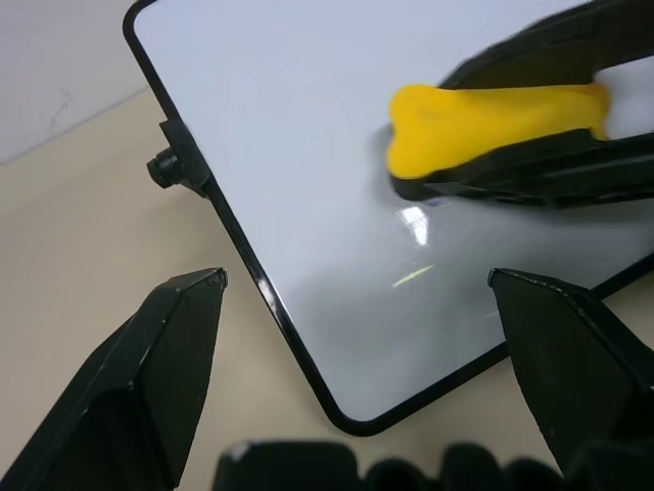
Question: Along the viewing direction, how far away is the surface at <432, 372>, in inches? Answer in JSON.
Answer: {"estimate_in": 5.4}

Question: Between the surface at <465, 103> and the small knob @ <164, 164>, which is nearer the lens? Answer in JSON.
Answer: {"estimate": "surface at <465, 103>"}

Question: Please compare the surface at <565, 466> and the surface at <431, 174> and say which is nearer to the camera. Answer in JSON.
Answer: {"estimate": "surface at <565, 466>"}

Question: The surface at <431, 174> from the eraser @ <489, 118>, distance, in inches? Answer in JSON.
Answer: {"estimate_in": 1.0}

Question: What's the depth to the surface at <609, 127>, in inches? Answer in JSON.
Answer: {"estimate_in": 5.4}

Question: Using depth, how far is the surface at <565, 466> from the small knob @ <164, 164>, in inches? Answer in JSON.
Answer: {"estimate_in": 6.1}

